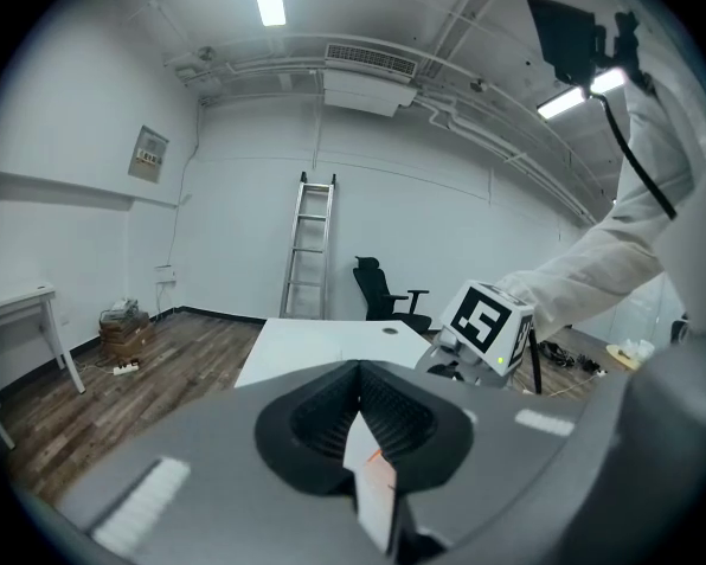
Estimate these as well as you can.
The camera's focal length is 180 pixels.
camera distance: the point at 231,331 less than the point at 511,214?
yep
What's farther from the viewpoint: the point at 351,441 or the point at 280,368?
the point at 280,368
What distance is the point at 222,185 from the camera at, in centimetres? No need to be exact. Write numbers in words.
one hundred fifty-eight centimetres
